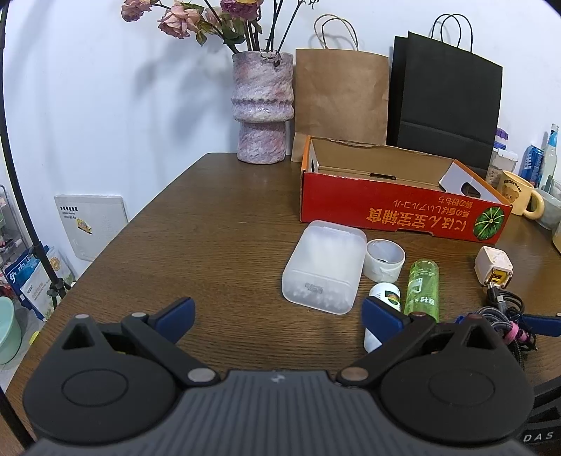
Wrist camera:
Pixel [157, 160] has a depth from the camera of 0.684 metres.
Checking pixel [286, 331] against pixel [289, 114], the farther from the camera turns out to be pixel [289, 114].
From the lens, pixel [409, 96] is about 0.423 metres away.
